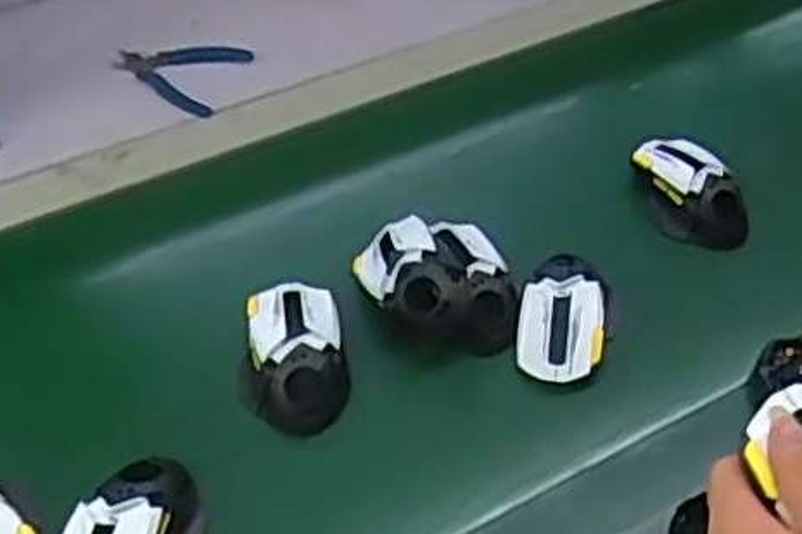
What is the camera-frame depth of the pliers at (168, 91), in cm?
96.7
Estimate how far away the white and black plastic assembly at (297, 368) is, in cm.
76.2
